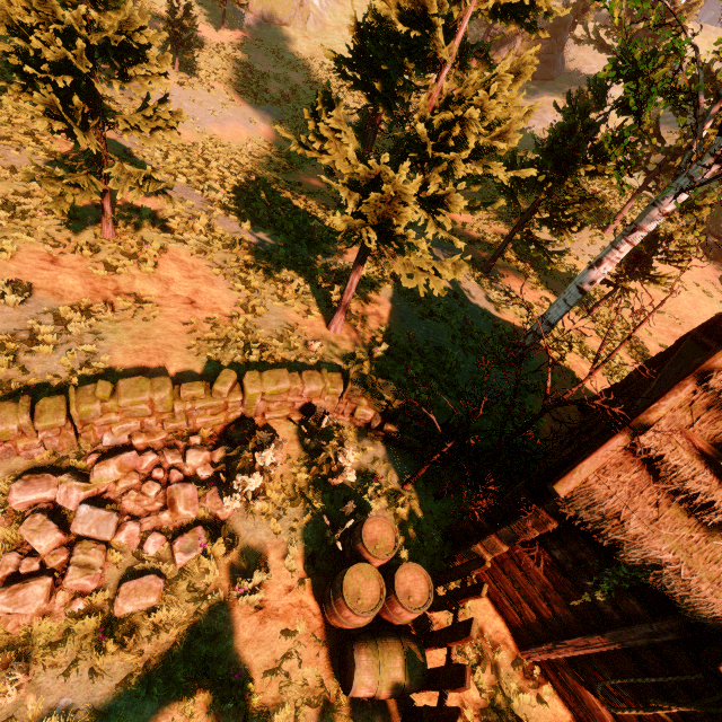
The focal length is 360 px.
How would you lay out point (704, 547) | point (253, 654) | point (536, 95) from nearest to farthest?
point (704, 547), point (253, 654), point (536, 95)

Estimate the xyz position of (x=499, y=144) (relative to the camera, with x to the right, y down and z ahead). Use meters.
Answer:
(2.19, -3.43, 5.73)

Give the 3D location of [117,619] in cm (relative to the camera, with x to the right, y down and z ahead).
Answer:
(-309, 329, 459)

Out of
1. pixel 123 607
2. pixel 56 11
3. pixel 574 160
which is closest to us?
pixel 123 607

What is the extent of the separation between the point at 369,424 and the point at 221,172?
45.8ft

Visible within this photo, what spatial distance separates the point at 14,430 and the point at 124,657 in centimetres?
322

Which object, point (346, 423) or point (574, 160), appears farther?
point (574, 160)

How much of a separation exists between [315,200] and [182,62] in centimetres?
1286

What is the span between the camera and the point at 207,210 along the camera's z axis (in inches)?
480

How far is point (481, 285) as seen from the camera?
51.5 ft

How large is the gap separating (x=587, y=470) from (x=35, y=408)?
736 cm

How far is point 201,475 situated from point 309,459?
196cm

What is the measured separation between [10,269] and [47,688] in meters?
7.58

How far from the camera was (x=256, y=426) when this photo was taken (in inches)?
280

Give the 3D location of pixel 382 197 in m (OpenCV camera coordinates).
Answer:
(0.36, -2.67, 5.91)

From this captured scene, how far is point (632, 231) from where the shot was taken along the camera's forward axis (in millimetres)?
9172

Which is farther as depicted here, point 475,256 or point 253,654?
point 475,256

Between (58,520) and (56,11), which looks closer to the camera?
(58,520)

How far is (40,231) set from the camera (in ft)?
27.9

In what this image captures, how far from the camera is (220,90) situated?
21203 millimetres

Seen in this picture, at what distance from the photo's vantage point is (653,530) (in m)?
4.11

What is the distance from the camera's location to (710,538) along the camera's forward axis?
13.1 feet

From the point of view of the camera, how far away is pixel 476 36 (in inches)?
1645
